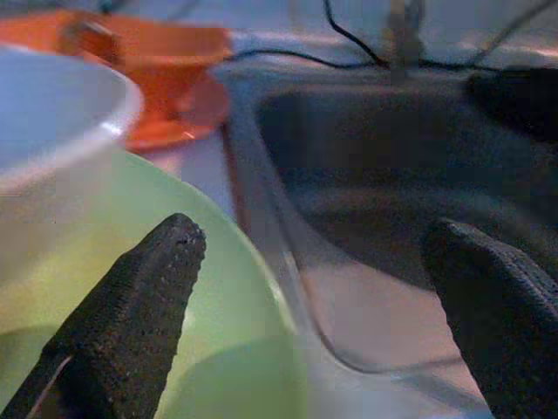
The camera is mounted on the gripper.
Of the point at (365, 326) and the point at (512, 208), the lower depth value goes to the point at (365, 326).
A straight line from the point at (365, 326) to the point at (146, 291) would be 108 mm long.
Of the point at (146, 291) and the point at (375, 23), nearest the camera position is the point at (146, 291).
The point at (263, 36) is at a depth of 472 mm.
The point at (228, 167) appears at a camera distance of 251 mm.
